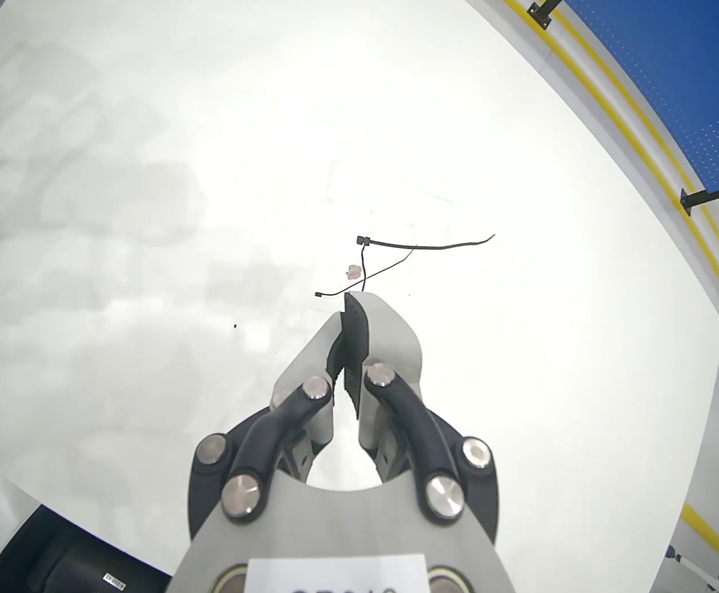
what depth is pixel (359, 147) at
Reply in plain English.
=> Pixel (359, 147) is at a depth of 248 mm.
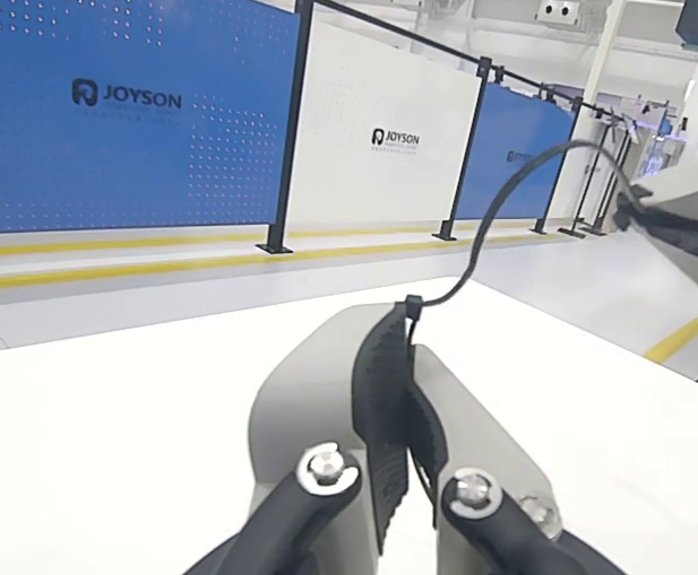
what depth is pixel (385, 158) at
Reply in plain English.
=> Pixel (385, 158) is at a depth of 3084 mm.
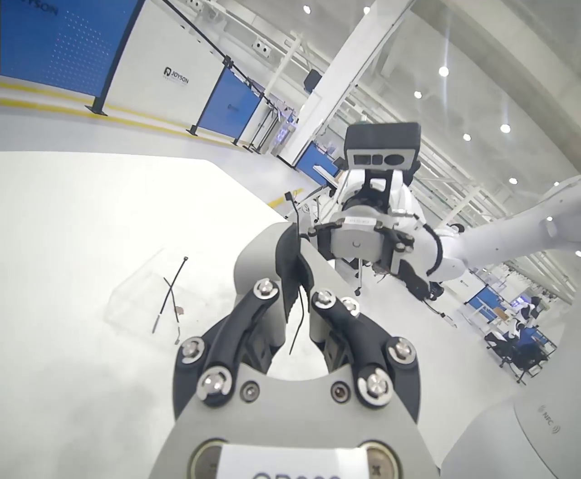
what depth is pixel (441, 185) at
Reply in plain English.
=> Pixel (441, 185) is at a depth of 4625 mm.
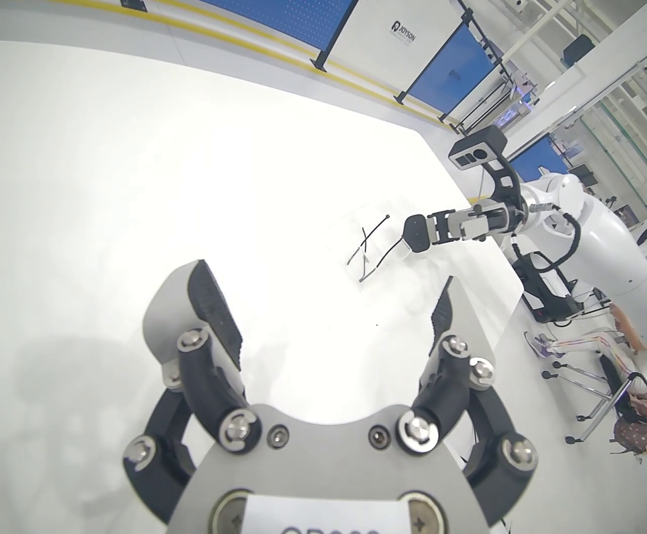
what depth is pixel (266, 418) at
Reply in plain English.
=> Pixel (266, 418) is at a depth of 61 mm.
